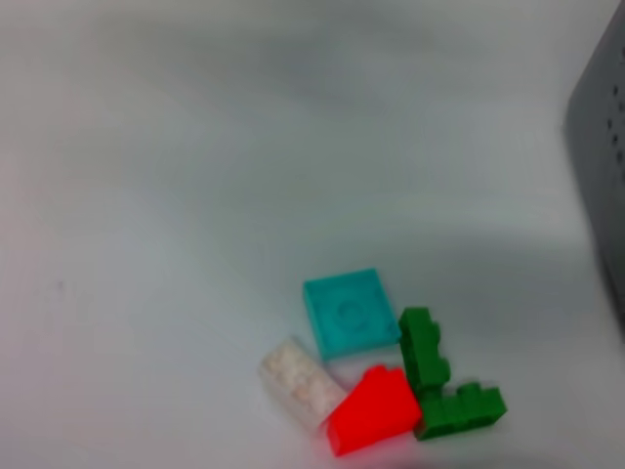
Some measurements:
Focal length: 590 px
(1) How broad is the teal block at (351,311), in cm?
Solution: ~3.3 cm
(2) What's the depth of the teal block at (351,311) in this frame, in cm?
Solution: ~23.1 cm
